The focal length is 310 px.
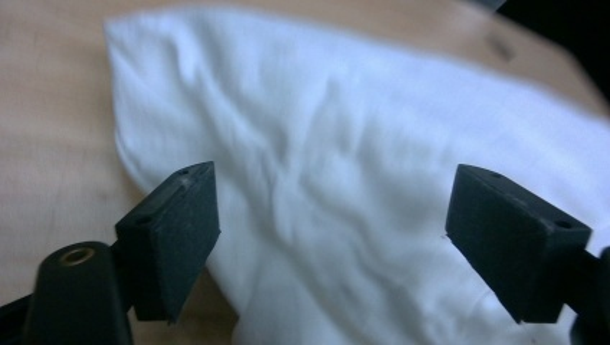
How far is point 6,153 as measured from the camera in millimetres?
127

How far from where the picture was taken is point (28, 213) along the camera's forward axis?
0.122 meters

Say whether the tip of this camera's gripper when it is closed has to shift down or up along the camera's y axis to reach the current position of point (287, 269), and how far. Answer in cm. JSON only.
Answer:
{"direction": "down", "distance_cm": 3.8}

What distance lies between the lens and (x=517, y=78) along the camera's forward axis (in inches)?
15.11

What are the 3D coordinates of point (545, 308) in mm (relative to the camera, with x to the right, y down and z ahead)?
(56, 31, 72)

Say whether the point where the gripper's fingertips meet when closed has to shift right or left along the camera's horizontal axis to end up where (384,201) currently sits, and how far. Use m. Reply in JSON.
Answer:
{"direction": "right", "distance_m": 0.037}

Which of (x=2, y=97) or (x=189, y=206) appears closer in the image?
(x=189, y=206)

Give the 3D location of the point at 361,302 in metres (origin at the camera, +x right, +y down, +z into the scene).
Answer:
(0.027, 0.063, 0.150)

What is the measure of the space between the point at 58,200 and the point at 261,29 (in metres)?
0.150

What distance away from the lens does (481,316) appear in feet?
0.553

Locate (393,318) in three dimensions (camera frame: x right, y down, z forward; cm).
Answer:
(4.3, 7.2, 15.3)

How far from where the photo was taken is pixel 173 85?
163 millimetres

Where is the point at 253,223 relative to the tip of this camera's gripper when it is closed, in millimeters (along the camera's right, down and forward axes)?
(-34, 17, 35)

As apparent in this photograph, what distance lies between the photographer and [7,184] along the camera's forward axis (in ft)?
0.403

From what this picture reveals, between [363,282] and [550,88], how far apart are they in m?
0.432

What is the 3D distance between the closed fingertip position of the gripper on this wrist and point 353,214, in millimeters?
60

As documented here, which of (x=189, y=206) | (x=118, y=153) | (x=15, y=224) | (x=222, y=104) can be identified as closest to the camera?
(x=189, y=206)

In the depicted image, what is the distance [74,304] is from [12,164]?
114 millimetres

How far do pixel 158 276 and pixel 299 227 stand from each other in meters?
0.092

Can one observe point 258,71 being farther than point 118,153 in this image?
Yes

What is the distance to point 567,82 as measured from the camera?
46.3 centimetres

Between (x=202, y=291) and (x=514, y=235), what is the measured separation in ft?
0.391

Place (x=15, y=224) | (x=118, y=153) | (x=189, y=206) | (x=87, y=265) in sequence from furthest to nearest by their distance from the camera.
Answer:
(x=118, y=153) > (x=15, y=224) > (x=189, y=206) > (x=87, y=265)

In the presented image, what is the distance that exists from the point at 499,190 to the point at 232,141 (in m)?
0.121

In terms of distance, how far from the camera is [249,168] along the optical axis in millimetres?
159

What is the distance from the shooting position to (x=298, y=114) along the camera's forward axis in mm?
185
